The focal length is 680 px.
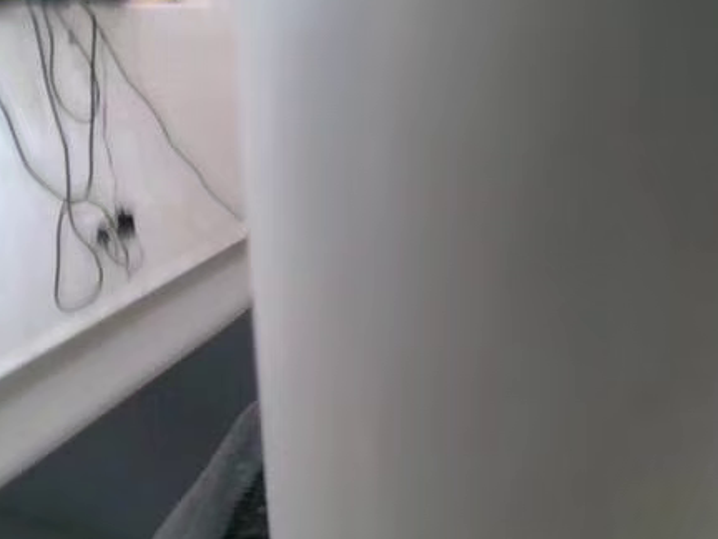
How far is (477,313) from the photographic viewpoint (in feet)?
0.155

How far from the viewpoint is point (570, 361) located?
0.155 feet

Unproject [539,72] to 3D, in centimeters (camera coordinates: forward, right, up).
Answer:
(4.3, 1.1, 1.2)

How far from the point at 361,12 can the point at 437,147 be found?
0.010m

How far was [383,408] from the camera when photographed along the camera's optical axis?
52mm

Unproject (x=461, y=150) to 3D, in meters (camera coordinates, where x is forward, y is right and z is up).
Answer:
(0.045, 0.007, 0.008)

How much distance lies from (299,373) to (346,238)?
0.013 meters

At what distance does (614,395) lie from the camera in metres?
0.048

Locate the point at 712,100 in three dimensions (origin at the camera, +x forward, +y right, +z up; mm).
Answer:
(42, 22, 11)

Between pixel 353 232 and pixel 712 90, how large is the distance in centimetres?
2.5

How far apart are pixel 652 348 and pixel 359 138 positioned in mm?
26

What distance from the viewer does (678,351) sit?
4.7 cm

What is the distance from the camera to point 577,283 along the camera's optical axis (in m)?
0.046

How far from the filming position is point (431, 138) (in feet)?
0.151

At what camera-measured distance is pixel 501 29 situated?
0.140ft

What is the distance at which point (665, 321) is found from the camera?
46 mm
